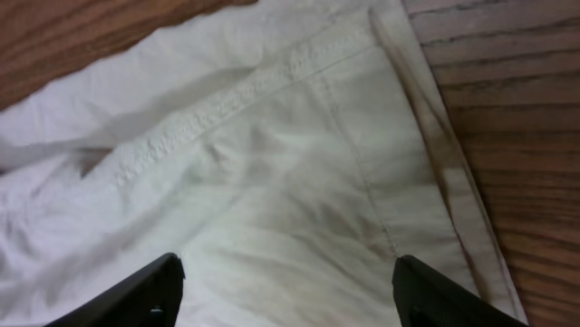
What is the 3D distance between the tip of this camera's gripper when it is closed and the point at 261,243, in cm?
8.4

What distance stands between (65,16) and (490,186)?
274 mm

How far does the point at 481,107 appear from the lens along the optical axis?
12.1cm

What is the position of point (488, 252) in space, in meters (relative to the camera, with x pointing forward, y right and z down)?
(0.135, 0.093, 0.041)

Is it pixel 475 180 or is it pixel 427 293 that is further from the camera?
pixel 475 180

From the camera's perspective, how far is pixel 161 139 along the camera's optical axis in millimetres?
187

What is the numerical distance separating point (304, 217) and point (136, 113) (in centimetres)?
13.0

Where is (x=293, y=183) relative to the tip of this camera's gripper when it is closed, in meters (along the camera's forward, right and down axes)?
(0.064, 0.003, -0.024)

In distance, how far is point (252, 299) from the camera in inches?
7.49

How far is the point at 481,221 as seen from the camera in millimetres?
132

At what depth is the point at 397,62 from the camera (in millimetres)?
127

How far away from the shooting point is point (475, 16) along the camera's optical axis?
0.114 m

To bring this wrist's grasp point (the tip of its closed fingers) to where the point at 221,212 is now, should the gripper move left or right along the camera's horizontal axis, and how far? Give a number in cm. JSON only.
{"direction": "left", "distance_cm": 4.1}

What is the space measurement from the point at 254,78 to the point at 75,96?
0.491 feet

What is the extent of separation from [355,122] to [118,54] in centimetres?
16.0

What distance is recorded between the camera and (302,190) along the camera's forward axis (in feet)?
0.518

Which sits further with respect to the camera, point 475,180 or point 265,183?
point 265,183

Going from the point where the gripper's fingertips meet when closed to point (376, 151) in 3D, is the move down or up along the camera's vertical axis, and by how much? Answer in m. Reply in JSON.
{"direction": "up", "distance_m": 0.040}

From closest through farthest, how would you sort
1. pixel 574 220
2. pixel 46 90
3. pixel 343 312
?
pixel 574 220 < pixel 343 312 < pixel 46 90

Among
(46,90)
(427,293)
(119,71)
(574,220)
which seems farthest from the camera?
(46,90)

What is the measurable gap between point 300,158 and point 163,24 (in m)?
0.113

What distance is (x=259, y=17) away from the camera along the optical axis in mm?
148

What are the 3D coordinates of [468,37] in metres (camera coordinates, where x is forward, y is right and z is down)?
(0.117, 0.073, -0.050)

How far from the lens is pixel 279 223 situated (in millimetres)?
169

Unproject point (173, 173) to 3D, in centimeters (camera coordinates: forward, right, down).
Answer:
(18.6, -7.2, 0.7)

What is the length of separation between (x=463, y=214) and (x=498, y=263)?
28 mm

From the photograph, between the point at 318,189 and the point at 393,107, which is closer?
the point at 393,107
